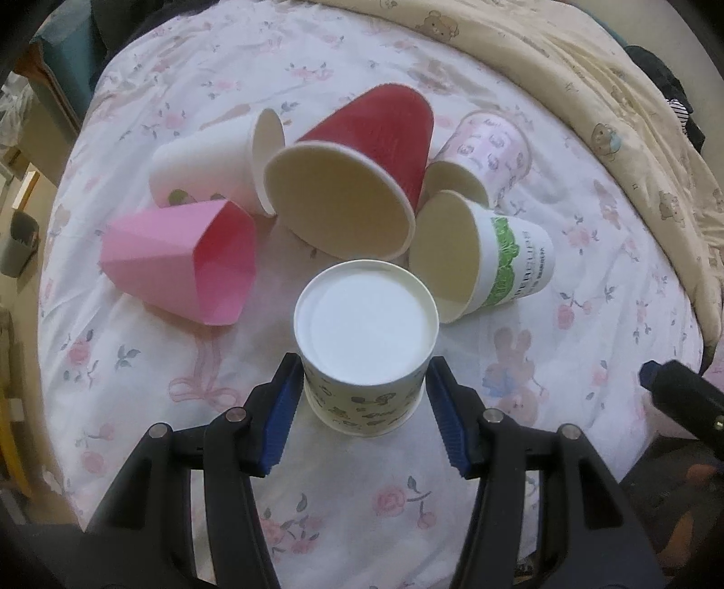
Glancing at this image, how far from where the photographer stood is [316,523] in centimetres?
12.3

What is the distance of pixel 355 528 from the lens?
0.12 meters

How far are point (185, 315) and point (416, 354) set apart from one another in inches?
4.32

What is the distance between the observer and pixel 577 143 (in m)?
0.25

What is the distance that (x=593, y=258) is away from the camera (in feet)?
0.69

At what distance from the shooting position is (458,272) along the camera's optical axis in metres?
0.14

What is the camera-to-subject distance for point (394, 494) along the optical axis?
13.7cm

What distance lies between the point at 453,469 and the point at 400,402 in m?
0.09

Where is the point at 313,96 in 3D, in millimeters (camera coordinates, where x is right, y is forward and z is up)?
(-49, 223, 192)

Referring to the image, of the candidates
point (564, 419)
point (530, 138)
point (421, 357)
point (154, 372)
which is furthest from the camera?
point (530, 138)

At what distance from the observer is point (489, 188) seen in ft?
0.51

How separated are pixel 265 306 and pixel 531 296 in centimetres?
19.4

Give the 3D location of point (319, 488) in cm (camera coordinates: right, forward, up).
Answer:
(-2.6, 13.3, -11.6)

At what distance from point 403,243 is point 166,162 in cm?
15.3

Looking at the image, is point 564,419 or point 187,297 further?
point 564,419

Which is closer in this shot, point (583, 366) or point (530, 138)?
point (583, 366)

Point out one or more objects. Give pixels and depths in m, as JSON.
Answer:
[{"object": "pink faceted cup", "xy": [180, 267], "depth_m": 0.102}, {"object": "green-printed cup", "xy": [489, 258], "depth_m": 0.121}, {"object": "red ribbed cup", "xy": [362, 167], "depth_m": 0.108}, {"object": "patterned cup", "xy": [365, 349], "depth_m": 0.090}, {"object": "white cup", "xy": [212, 170], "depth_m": 0.126}, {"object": "pink-print cup", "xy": [484, 153], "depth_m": 0.153}]

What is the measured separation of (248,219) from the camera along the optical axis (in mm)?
145
